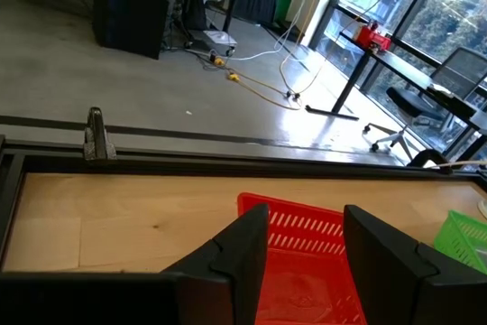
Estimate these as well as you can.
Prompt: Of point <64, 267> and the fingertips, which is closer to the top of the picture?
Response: the fingertips

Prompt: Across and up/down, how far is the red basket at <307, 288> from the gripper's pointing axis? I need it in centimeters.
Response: 1.8 cm right, then 14.9 cm down

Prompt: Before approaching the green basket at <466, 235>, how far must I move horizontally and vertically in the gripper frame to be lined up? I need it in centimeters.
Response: 26.0 cm right, then 18.0 cm down

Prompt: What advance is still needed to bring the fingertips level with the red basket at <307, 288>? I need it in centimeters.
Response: 12.4 cm

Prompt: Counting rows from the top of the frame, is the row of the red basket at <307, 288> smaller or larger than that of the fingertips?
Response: larger

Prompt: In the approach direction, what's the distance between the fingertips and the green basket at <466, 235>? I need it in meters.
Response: 0.260 m

